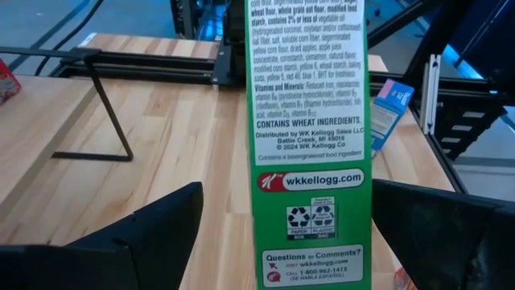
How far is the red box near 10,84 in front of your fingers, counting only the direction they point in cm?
Approx. 17.1 cm.
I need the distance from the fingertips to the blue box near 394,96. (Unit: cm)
It's 33.8 cm.
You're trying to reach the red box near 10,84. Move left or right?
It's left for the red box near 10,84.
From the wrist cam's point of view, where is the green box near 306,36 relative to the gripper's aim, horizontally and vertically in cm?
Approximately 0.5 cm to the right and 6.1 cm up.
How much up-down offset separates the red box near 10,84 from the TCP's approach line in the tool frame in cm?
Move 2.7 cm up.
